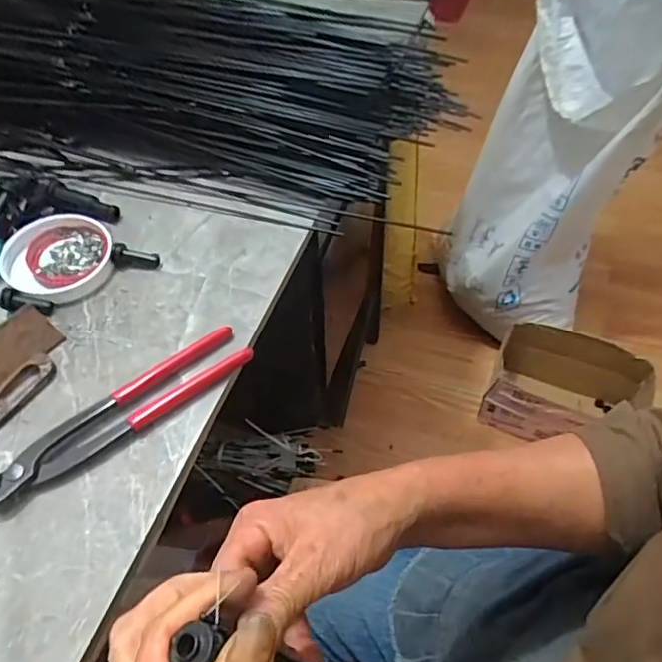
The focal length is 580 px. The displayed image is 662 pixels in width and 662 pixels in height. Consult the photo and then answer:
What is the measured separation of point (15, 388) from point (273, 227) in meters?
0.25

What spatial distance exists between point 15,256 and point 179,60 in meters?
0.25

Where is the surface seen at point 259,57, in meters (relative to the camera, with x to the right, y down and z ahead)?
(-0.070, -0.265, 0.598)

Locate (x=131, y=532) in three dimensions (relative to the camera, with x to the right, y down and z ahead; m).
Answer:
(-0.128, 0.130, 0.361)

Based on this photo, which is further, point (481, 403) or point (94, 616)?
point (481, 403)

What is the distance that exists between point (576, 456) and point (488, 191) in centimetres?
103.3

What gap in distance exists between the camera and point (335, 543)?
0.880 ft

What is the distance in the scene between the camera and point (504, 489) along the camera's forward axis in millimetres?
325

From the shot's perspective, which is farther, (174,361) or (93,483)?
(174,361)

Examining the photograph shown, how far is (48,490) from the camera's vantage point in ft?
1.25

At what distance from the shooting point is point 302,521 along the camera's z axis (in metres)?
0.28

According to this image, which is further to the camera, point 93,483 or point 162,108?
point 162,108

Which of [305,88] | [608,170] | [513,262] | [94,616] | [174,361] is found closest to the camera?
[94,616]

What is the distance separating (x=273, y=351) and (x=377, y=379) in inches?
19.62

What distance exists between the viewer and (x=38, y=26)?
0.62 m

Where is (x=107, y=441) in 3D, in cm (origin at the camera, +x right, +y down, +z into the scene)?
(-15.5, 7.8, 39.8)

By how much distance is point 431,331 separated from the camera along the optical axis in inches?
59.47

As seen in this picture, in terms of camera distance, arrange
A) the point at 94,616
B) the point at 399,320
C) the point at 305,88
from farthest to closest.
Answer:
the point at 399,320
the point at 305,88
the point at 94,616

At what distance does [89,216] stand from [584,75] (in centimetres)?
100.9

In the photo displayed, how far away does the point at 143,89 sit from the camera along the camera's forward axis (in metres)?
0.60

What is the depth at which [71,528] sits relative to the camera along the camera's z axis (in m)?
0.36

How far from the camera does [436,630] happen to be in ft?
1.55

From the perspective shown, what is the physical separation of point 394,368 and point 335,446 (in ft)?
0.91
